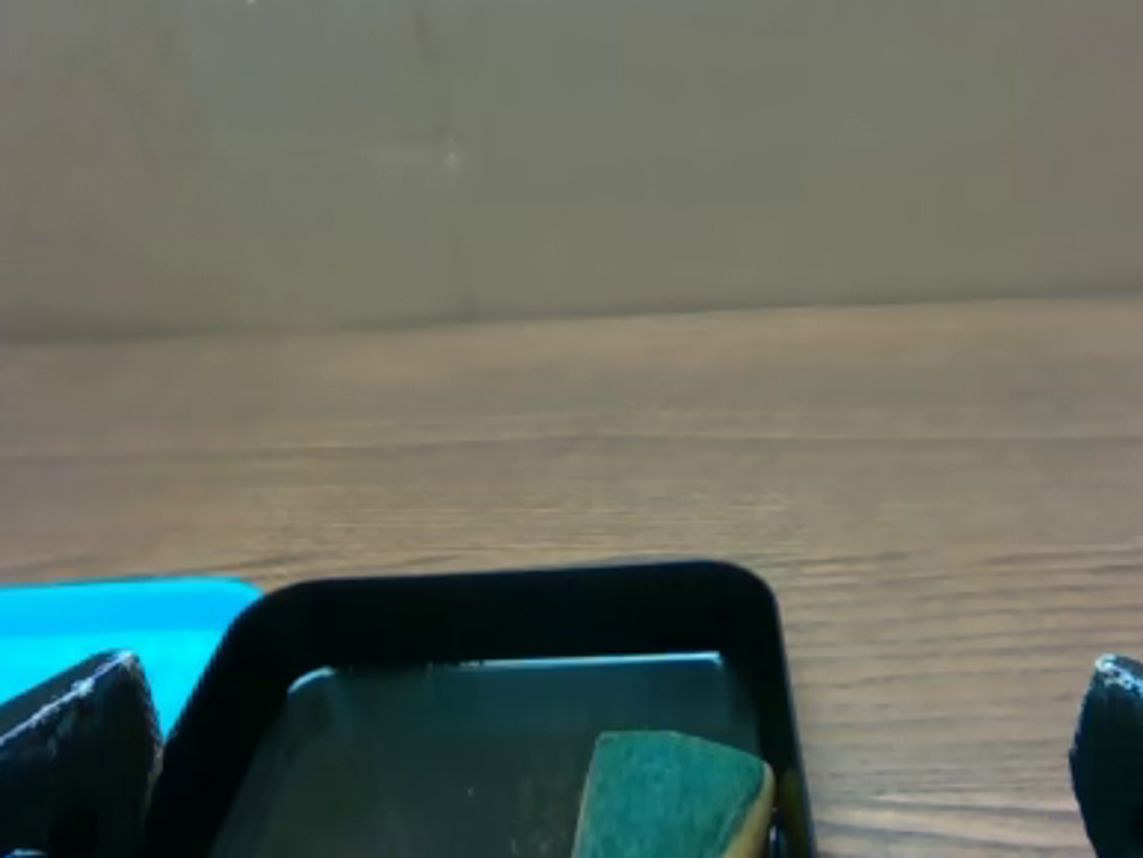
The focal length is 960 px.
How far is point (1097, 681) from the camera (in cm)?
9.2
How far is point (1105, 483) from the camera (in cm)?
42.4
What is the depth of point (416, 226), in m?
0.629
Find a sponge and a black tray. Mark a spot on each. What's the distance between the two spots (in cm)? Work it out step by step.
Sponge: pixel (673, 806), depth ≈ 25.9 cm
Black tray: pixel (377, 752), depth ≈ 32.1 cm
Difference across the image ≈ 9.6 cm
Depth difference = 32.1 - 25.9 = 6.2 cm
Total distance = √(difference across the image² + depth difference²) = √(9.6² + 6.2²) = 11.4 cm
